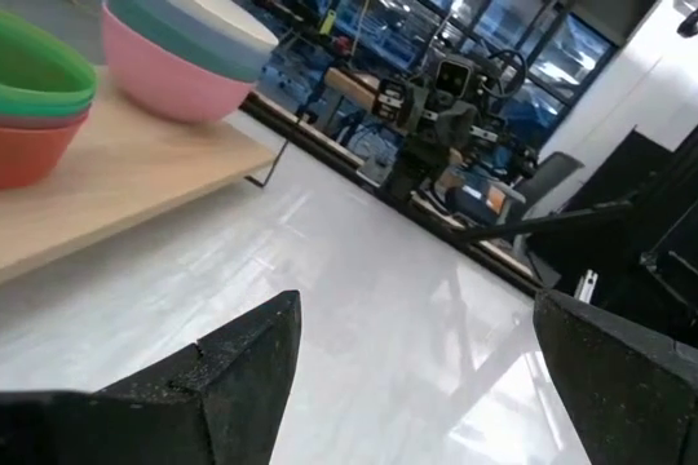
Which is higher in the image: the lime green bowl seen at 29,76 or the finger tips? the lime green bowl seen at 29,76
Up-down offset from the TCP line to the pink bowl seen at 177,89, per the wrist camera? up 0.052 m
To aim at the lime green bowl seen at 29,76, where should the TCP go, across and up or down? left 0.231 m, up 0.061 m
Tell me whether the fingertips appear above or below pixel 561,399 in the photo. above
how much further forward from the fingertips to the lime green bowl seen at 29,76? 0.179 m
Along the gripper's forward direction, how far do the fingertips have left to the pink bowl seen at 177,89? 0.316 m
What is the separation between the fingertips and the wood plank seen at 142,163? 0.313 m
